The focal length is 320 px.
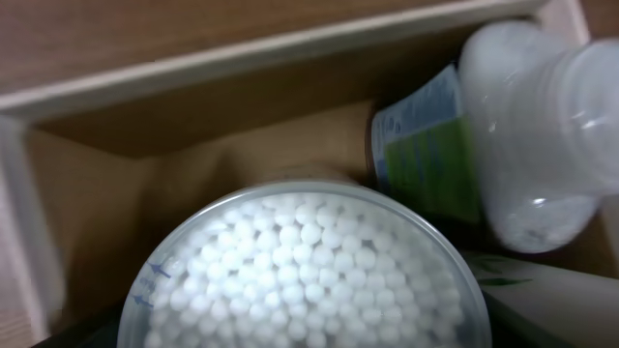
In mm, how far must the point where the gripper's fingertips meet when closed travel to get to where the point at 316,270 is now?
29

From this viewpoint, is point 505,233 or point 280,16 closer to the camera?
point 505,233

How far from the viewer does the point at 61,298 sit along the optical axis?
3.33 inches

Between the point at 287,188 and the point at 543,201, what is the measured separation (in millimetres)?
79

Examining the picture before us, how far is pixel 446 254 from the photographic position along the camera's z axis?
0.07 m

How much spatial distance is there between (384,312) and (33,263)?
0.290ft

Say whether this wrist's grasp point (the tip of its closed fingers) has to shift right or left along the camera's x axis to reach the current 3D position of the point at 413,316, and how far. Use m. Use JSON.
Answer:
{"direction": "right", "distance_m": 0.024}

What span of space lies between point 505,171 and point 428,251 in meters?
0.04

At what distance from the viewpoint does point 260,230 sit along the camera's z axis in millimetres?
67

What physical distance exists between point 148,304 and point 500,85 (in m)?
0.11

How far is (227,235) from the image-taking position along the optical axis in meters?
0.07

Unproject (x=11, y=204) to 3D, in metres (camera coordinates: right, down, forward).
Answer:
(-0.076, 0.008, 0.079)

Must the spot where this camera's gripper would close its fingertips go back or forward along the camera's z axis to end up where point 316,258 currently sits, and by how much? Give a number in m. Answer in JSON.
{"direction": "back", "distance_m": 0.027}

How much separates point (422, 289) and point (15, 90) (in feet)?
0.72

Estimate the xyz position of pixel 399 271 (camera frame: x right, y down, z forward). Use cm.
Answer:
(2.0, 2.2, 7.0)

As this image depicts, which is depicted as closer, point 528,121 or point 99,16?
point 528,121

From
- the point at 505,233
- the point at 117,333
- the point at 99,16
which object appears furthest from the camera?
the point at 99,16

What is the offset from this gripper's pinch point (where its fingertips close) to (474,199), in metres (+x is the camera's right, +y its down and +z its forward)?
(0.055, -0.025, 0.008)

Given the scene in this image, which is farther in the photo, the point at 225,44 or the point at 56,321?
the point at 225,44

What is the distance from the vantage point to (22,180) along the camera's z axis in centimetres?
8.3

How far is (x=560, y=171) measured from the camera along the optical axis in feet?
0.27

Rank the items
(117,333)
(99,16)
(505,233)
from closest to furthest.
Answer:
(117,333) < (505,233) < (99,16)

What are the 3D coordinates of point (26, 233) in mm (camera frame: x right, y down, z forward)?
(-74, 15, 81)

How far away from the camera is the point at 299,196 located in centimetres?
6.7

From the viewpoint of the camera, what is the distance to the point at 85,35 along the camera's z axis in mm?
177

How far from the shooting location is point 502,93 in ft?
0.30
